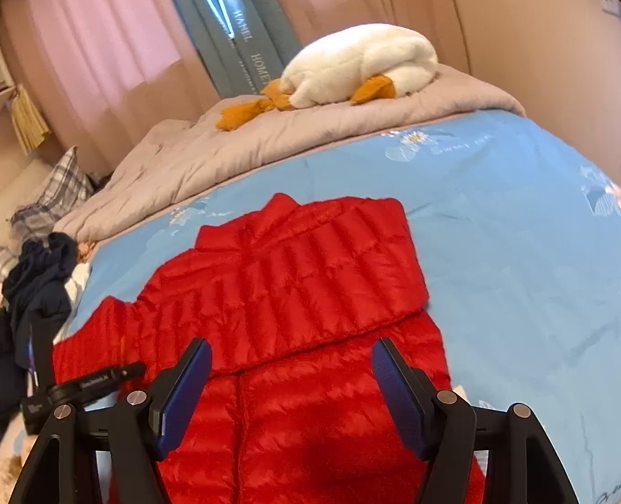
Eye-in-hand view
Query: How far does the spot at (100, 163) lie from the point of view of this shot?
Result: 1.265 meters.
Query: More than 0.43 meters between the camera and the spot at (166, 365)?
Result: No.
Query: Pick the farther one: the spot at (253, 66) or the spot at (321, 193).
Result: The spot at (253, 66).
